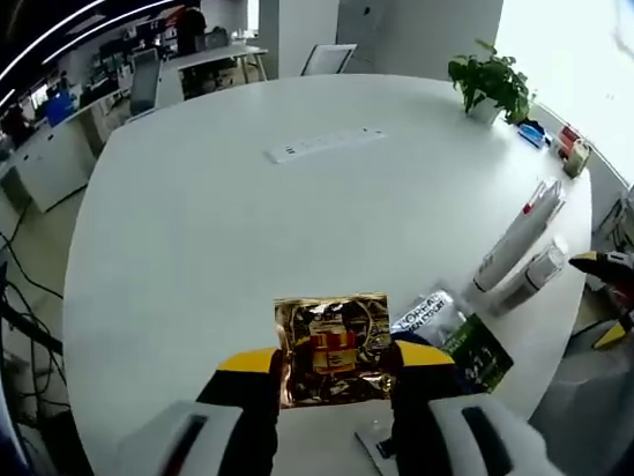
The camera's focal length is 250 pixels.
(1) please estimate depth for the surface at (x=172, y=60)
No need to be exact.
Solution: roughly 77 inches
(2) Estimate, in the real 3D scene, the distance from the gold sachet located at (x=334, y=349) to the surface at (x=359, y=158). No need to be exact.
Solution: roughly 16 inches
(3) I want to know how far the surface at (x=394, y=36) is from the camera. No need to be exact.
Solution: roughly 81 inches
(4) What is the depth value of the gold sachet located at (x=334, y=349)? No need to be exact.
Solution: roughly 5 inches
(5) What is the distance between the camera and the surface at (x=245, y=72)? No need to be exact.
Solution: roughly 100 inches
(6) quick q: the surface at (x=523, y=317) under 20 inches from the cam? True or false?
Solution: true
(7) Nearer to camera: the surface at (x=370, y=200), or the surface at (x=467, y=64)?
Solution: the surface at (x=370, y=200)
